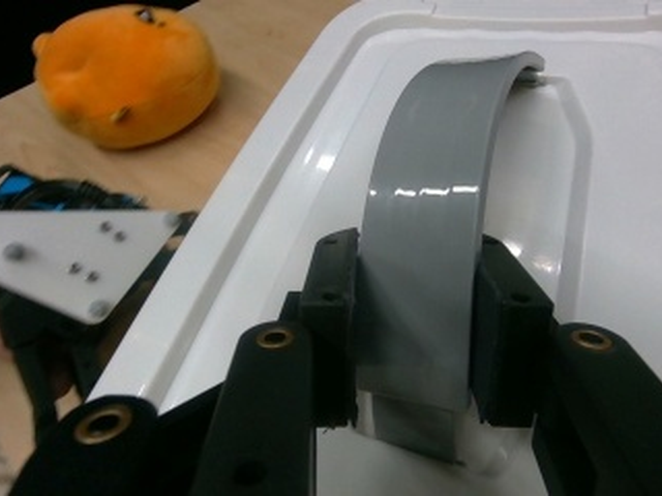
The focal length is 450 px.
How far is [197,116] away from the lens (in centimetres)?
42.0

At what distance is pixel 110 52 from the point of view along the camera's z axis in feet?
1.202

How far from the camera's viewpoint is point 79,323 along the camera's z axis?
22.1 cm

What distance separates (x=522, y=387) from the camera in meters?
0.074

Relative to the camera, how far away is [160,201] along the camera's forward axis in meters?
0.381

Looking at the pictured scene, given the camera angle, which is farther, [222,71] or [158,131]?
[222,71]

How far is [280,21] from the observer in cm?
53.8

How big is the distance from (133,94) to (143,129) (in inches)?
1.24

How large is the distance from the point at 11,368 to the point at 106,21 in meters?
0.269

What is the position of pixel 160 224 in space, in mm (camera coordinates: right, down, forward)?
(-78, -11, 211)

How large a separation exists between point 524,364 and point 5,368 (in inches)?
13.58

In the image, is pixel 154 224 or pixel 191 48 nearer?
pixel 154 224

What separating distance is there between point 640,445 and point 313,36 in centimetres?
53.2

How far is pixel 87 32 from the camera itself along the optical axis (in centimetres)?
36.7

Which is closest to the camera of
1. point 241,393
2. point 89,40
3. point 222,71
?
point 241,393

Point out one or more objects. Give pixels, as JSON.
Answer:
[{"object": "white lid", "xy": [648, 207]}]

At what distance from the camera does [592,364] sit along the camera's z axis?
0.062 m

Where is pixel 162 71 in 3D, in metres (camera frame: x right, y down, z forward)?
(-0.137, -0.144, 0.375)
